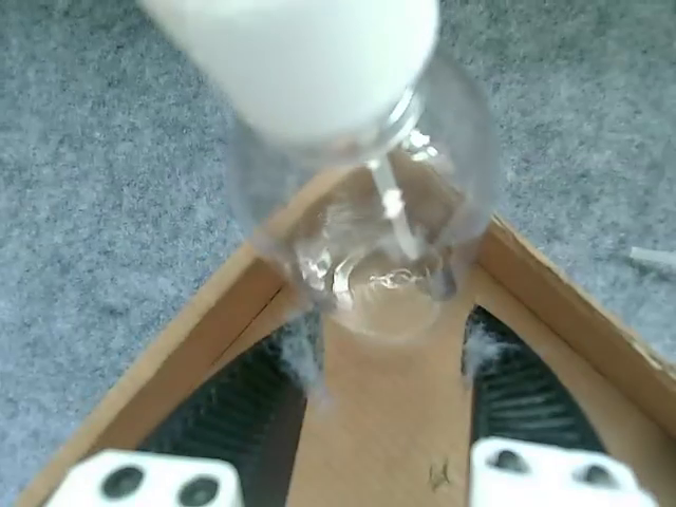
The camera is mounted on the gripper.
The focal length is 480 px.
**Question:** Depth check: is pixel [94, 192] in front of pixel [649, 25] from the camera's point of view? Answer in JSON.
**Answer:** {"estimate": false}

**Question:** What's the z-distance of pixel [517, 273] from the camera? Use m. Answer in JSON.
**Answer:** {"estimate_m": 0.123}

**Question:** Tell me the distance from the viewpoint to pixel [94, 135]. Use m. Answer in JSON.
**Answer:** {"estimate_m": 0.176}

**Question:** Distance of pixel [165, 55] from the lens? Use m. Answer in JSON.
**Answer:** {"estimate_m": 0.171}

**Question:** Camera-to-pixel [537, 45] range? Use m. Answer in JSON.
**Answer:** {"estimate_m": 0.147}

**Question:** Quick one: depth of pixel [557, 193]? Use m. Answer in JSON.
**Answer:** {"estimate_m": 0.145}

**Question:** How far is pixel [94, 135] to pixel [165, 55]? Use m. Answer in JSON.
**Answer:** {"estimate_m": 0.039}

